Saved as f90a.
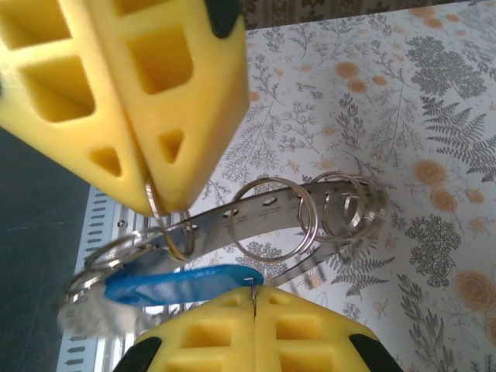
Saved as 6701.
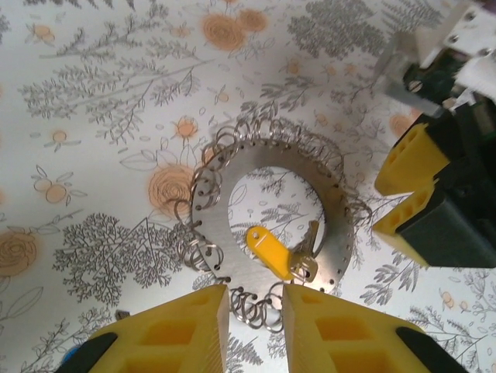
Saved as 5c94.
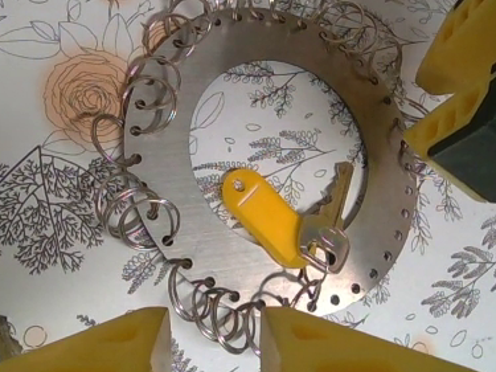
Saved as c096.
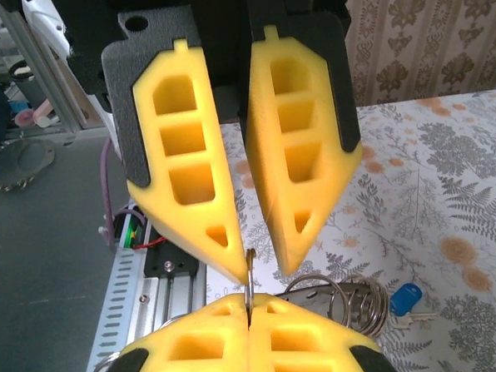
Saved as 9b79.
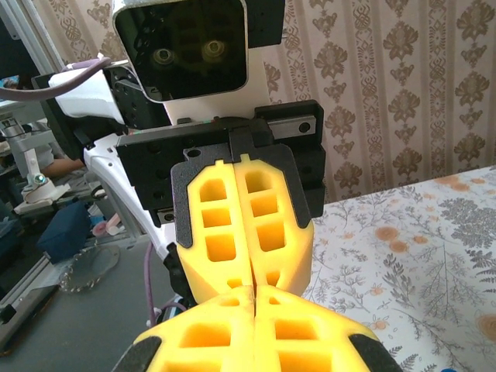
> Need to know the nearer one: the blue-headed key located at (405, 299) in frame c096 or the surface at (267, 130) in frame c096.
the surface at (267, 130) in frame c096
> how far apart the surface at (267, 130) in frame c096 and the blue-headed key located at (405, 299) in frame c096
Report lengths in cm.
approx. 35.3 cm
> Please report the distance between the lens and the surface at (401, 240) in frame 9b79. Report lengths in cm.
approx. 52.2 cm
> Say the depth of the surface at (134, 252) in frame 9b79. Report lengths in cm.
approx. 72.5 cm
